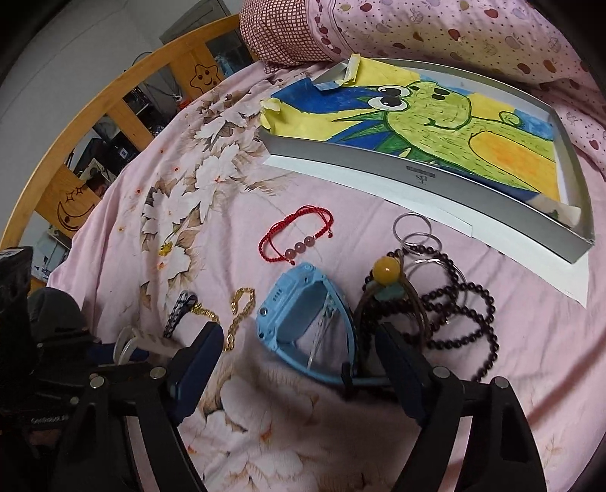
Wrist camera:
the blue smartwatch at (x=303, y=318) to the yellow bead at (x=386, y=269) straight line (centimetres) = 5.8
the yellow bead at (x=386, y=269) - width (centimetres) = 1.8
